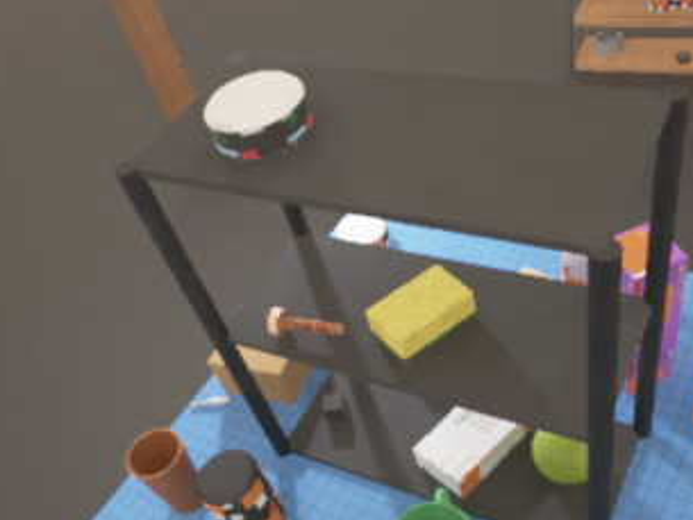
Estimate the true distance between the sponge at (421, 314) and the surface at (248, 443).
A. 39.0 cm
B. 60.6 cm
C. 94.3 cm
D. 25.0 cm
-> A
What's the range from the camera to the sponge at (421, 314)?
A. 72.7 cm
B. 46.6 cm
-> A
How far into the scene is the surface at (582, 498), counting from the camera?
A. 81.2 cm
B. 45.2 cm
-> A
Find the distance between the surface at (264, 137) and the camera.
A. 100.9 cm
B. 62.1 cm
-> B
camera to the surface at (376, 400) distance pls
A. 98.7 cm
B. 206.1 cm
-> A
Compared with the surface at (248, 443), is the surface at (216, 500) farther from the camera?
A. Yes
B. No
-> B
